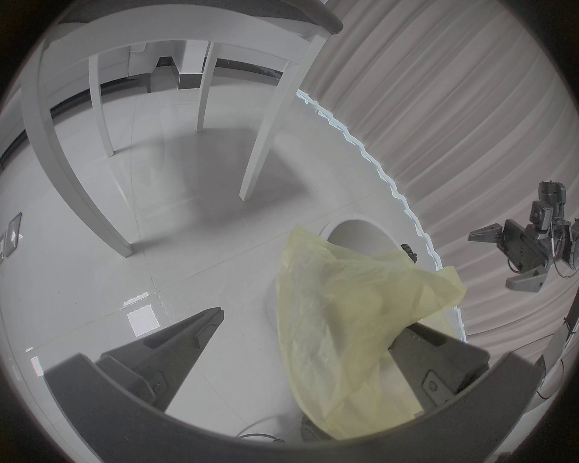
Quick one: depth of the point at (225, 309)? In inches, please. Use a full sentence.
Along the camera's viewing axis, the point at (225, 309) is 11.7 inches out.
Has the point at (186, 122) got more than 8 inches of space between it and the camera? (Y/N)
Y.
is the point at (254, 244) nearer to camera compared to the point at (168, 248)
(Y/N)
N.
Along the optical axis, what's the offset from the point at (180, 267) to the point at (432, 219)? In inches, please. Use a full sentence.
The depth offset of the point at (432, 219) relative to the point at (180, 267) is 25.5 inches.
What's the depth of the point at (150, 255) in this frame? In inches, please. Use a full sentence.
The point at (150, 255) is at a depth of 10.6 inches.
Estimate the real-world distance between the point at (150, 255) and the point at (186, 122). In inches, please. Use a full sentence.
The distance from the point at (150, 255) to the point at (186, 122) is 21.6 inches.
